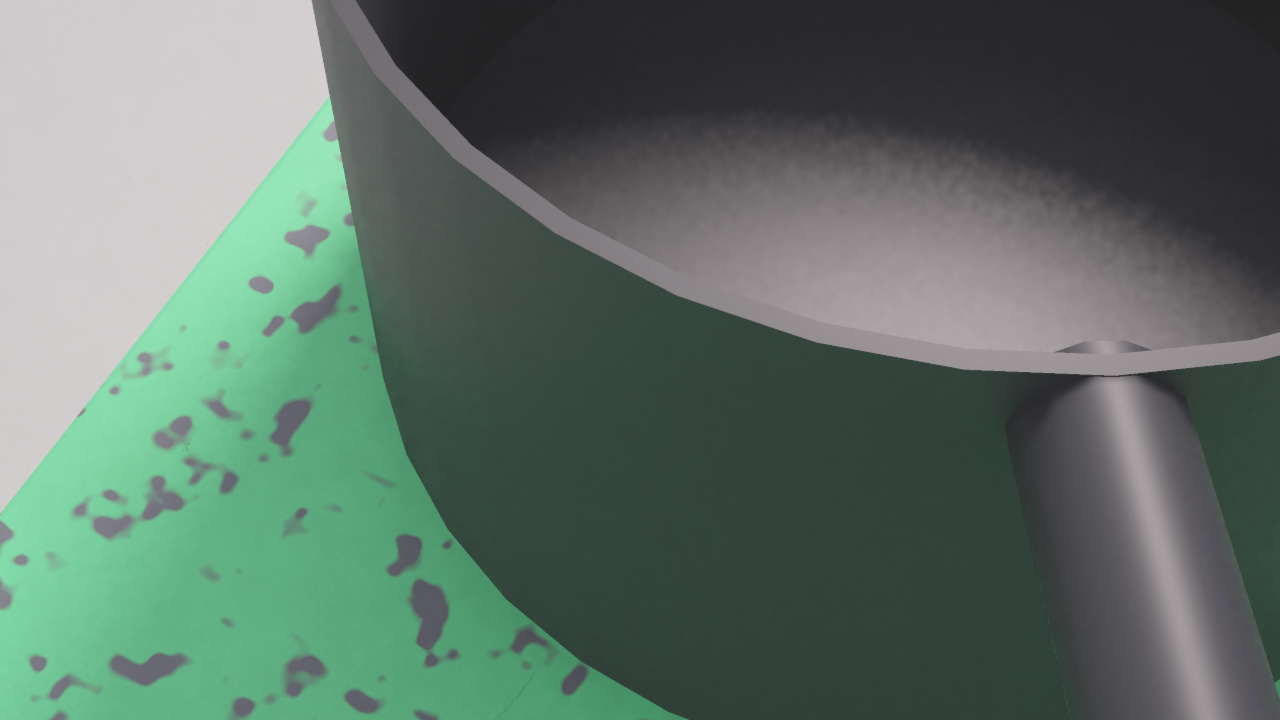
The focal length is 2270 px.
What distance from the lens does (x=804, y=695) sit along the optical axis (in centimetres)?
34.2

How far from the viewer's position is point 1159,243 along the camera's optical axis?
16.36 inches

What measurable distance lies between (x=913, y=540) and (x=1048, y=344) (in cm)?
11.4

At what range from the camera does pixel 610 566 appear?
13.21 inches

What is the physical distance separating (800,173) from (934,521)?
14.3 cm

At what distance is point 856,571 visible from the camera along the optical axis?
1.008 feet

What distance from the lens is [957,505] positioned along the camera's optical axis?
0.289m

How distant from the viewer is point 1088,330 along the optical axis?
1.325 ft

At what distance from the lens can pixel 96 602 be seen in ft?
1.229

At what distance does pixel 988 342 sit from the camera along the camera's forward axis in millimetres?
402

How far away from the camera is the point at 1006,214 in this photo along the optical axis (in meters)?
0.419

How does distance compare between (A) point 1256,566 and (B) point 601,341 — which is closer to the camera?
(B) point 601,341

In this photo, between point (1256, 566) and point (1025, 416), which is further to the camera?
point (1256, 566)

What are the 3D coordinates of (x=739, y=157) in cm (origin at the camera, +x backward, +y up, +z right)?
(-42.6, 3.8, 1.9)

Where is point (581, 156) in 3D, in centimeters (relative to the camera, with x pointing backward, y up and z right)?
(-42.6, 3.8, -1.1)

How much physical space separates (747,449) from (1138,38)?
7.53 inches

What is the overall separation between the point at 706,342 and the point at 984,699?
0.091 meters

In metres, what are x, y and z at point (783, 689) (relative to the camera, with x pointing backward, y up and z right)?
(-0.342, -0.050, 0.022)

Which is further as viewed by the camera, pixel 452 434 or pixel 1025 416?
pixel 452 434

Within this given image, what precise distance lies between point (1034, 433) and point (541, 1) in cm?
20.8

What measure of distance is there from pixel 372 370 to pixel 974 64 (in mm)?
133

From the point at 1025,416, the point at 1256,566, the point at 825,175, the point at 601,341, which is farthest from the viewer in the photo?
the point at 825,175

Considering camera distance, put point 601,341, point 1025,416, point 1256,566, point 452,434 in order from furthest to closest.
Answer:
point 452,434 → point 1256,566 → point 601,341 → point 1025,416
